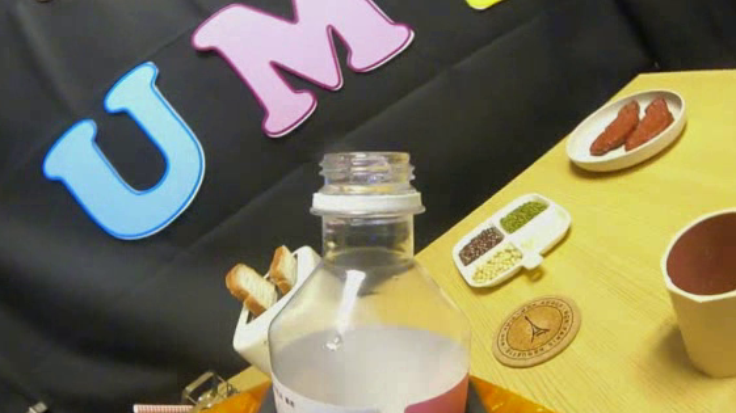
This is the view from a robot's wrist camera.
Identify whichever of the white plate at column 629, row 130 and the round brown coaster at column 537, row 331 lies farther from the camera.
a: the white plate
b: the round brown coaster
Answer: a: the white plate
Compute the depth of the small white divided dish at column 513, row 240 in camera coordinates.
a: 0.55 m
b: 1.82 m
c: 0.30 m
d: 1.00 m
Answer: a: 0.55 m
Measure how far the surface at column 602, row 264 and the white plate at column 629, row 130 are from each other.
a: 0.63 m
b: 0.16 m
c: 0.32 m
Answer: c: 0.32 m
depth from camera for the surface at column 589, row 237
a: 0.69 m
b: 0.48 m
Answer: b: 0.48 m
how far past the surface at column 365, row 230 is the surface at column 501, row 101, depth-wise
a: 0.17 m
b: 0.35 m
c: 1.53 m
d: 0.73 m
Answer: d: 0.73 m
What's the depth of the surface at column 245, row 160 in this frame?
a: 0.76 m
b: 2.30 m
c: 4.01 m
d: 1.32 m
Answer: a: 0.76 m
